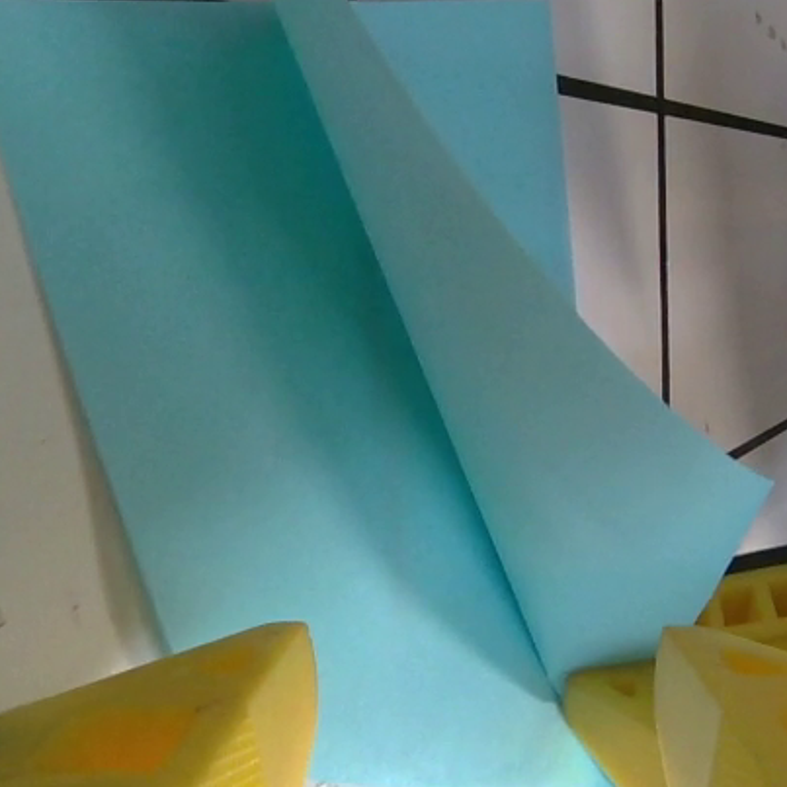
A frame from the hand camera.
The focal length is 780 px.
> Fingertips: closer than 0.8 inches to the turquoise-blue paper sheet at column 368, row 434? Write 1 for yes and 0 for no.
0
